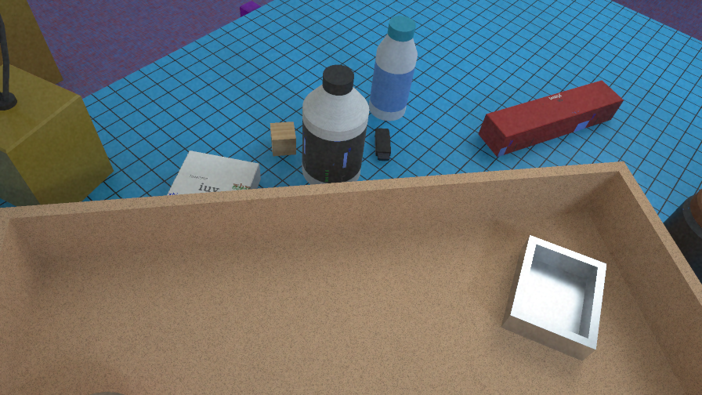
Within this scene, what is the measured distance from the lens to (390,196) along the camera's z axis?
0.500 m

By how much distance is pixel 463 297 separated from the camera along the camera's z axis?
0.506 meters

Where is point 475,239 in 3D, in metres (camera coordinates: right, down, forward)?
(0.133, 0.045, 0.550)

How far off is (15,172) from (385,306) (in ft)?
1.170

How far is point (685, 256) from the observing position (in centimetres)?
49.6

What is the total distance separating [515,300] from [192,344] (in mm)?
297

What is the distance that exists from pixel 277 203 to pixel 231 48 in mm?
334

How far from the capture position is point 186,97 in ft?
2.136

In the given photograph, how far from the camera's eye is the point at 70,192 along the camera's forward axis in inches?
20.44

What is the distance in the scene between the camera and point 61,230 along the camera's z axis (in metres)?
0.460

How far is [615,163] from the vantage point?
0.535 meters

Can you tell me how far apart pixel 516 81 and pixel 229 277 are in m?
0.481

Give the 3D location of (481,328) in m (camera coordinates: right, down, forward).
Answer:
(0.124, 0.125, 0.488)

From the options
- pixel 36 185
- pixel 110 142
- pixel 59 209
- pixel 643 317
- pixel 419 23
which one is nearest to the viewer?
pixel 59 209

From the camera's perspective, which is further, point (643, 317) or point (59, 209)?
point (643, 317)

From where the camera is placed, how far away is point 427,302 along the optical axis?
50.0cm

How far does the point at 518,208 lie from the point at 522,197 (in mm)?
19

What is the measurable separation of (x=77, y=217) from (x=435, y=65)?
501 mm

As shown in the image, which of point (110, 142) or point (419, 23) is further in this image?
point (419, 23)

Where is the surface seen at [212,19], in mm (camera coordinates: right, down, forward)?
(-620, -799, 2300)

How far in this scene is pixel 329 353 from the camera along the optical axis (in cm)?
46.1

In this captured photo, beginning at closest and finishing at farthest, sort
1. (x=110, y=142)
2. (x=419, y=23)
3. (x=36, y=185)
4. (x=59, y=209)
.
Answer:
(x=59, y=209)
(x=36, y=185)
(x=110, y=142)
(x=419, y=23)
